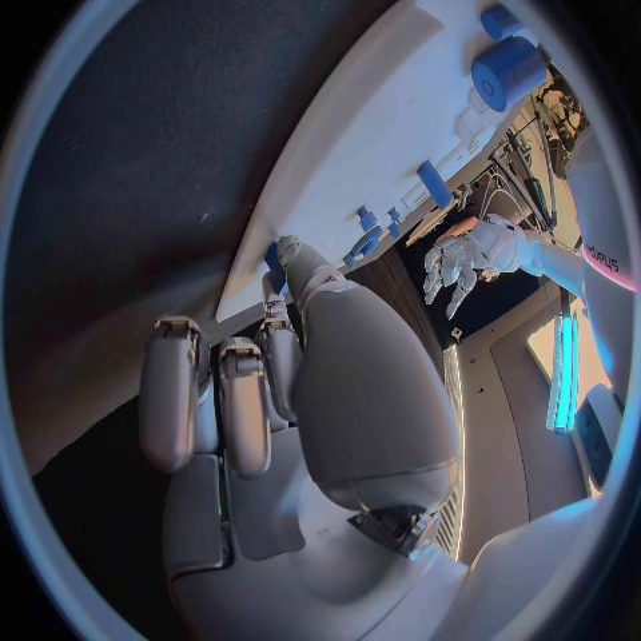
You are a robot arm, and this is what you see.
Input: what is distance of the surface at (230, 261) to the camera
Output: 4.3 inches
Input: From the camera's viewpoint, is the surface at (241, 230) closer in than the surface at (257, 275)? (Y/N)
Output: Y
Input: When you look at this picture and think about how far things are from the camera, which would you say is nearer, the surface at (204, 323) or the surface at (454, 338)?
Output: The surface at (204, 323)
